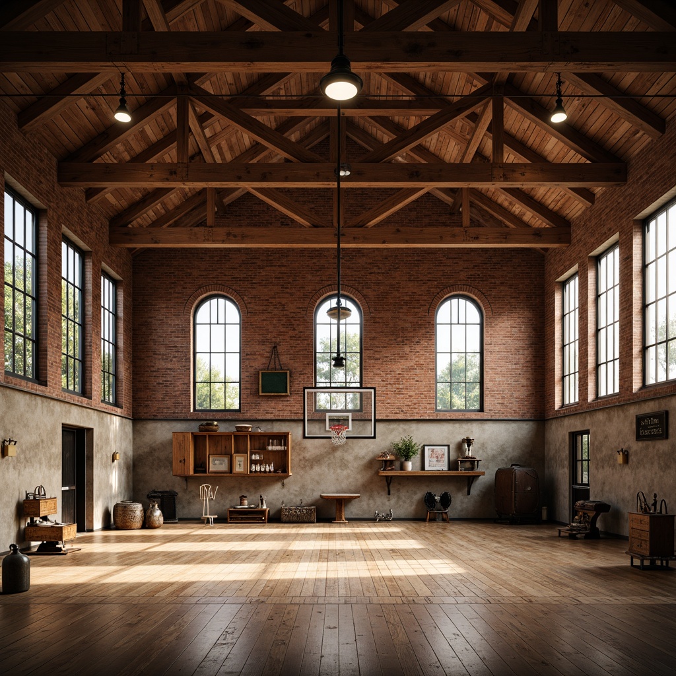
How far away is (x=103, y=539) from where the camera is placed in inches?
451

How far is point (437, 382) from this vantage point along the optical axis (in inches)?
607

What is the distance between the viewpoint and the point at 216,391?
1534cm

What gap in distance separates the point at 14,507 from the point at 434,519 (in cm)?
816

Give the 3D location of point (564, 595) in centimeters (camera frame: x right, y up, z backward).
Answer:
(197, -224, -647)

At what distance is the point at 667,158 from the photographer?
9844 mm

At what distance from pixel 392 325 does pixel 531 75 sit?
585 cm

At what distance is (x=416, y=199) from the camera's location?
15492mm

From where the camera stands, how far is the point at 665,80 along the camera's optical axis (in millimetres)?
9078

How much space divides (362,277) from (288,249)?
1.66 metres

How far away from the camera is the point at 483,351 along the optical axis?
15.4m

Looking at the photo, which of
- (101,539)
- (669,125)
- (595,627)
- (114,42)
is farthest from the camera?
(101,539)

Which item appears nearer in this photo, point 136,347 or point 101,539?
point 101,539

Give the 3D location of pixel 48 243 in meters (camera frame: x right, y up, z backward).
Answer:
(-4.25, 1.39, -10.91)

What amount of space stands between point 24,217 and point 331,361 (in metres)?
6.86

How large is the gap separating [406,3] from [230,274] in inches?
332

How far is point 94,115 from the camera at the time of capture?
10891 mm

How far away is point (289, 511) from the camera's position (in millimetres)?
14508

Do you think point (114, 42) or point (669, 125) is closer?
point (114, 42)

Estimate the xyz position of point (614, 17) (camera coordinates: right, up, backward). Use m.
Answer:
(3.34, 3.88, -9.00)

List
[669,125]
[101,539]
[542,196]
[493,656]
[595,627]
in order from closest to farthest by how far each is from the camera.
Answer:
1. [493,656]
2. [595,627]
3. [669,125]
4. [101,539]
5. [542,196]

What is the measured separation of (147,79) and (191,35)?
4.12m
